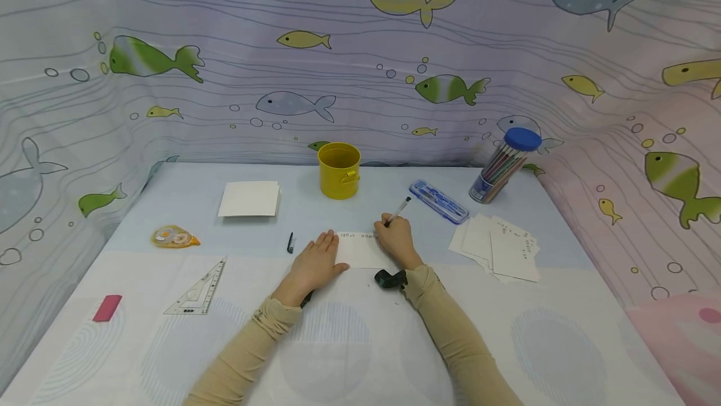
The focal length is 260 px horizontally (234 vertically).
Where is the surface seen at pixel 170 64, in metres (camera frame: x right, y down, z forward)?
(-0.355, -0.279, 0.479)

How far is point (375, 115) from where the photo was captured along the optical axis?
0.621 metres

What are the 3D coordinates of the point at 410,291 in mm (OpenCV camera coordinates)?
(79, 174, 468)

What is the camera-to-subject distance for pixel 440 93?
581mm

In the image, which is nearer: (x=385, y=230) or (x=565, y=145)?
(x=385, y=230)

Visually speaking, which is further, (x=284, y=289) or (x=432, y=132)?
(x=432, y=132)

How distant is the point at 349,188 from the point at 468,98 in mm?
362

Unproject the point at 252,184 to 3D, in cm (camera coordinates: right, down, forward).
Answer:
(-25.3, -4.6, 58.9)

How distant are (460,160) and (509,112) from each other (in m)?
0.191

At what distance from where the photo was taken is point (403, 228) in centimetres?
52.3

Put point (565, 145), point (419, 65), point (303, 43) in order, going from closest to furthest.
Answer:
point (303, 43) < point (419, 65) < point (565, 145)

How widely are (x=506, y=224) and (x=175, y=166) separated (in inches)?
32.28

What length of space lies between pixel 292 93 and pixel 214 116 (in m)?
0.181

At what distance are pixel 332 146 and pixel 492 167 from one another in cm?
35.6

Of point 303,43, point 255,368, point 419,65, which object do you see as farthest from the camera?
point 419,65

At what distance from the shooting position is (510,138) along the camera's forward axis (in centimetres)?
52.8

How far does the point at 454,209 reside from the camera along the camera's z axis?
621 millimetres

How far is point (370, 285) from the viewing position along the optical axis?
1.620 ft

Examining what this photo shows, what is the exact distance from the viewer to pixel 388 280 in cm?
48.5

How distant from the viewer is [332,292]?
481mm

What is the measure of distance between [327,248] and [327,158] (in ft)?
0.696

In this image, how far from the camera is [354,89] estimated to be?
56.1cm
